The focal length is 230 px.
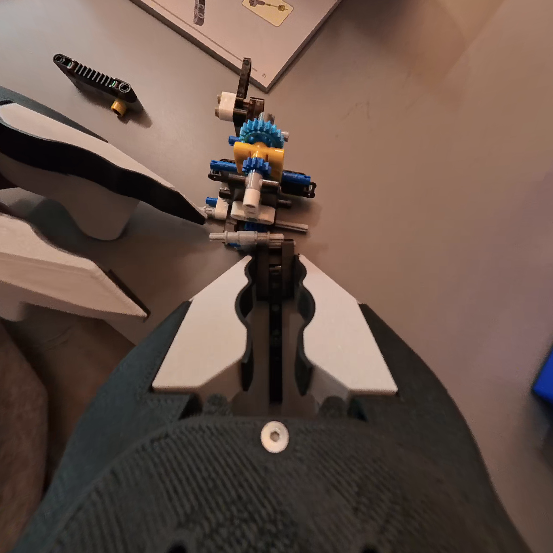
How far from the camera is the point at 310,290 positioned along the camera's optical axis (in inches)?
3.98

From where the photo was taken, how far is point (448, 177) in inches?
6.78

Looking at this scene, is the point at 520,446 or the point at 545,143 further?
the point at 545,143

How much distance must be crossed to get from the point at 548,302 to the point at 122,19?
1.233 ft

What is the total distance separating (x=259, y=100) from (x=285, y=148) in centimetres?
4.6

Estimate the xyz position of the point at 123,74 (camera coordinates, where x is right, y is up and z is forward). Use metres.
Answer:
(-0.113, 0.150, 0.171)

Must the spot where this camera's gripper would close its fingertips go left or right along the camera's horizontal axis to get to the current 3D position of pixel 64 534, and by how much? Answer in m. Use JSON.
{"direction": "left", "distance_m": 0.035}

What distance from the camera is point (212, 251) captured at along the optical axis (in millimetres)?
159

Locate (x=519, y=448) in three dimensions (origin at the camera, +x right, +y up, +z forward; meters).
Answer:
(0.158, -0.111, 0.151)

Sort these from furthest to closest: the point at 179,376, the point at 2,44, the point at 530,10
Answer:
the point at 530,10, the point at 2,44, the point at 179,376

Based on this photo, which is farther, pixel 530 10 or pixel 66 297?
pixel 530 10

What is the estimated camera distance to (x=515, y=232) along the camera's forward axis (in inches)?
6.64

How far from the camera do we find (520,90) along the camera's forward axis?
18.2 cm

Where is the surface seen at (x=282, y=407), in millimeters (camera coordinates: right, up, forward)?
(4, -84, 149)

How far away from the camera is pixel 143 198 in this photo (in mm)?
133

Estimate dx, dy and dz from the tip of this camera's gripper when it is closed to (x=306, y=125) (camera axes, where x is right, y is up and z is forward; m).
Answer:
(0.022, 0.098, 0.020)

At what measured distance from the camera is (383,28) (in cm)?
18.4

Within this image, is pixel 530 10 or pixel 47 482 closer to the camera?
pixel 47 482

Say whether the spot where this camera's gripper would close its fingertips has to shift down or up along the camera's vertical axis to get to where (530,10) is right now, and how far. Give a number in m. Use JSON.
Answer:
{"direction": "up", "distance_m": 0.205}

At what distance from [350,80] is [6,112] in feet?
0.686

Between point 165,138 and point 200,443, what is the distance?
19.1 centimetres

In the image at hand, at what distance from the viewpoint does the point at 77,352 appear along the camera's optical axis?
152 mm

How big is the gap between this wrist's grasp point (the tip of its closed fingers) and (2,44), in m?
0.255

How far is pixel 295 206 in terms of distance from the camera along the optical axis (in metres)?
0.165

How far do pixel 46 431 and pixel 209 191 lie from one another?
187 mm

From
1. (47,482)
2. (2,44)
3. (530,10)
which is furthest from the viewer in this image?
(530,10)

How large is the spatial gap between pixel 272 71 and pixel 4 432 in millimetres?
289
